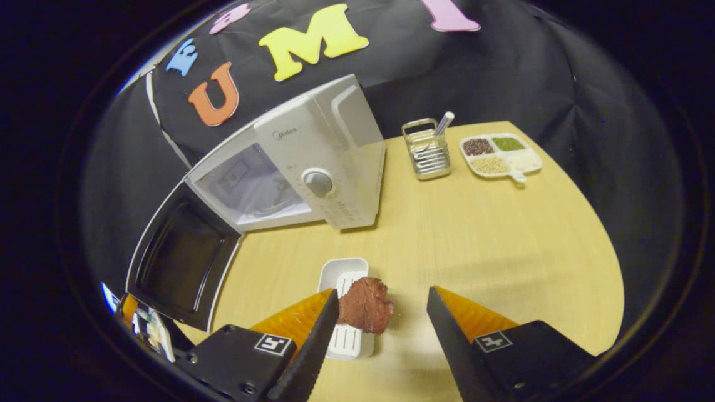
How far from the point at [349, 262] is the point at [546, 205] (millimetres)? About 312mm, straight-line.
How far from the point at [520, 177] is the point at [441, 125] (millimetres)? About 165mm, straight-line.
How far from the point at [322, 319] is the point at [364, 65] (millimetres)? About 708mm, straight-line.
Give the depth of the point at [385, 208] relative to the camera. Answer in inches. Looks like 14in.
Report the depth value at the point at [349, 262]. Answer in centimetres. It's roughly 25cm from the lens.
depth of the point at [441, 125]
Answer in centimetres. I'd estimate 27cm.
